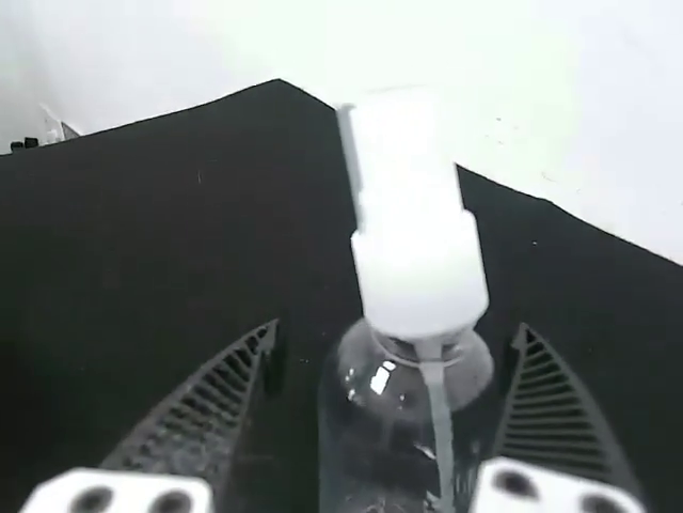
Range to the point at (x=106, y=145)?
35.1 centimetres
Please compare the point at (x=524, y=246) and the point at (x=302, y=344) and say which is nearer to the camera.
the point at (x=302, y=344)
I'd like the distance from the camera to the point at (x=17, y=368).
20.5 centimetres
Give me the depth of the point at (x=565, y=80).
33.0 centimetres
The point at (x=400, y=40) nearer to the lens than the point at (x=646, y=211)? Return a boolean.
false
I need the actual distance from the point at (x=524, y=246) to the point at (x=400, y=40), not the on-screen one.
20.0 centimetres
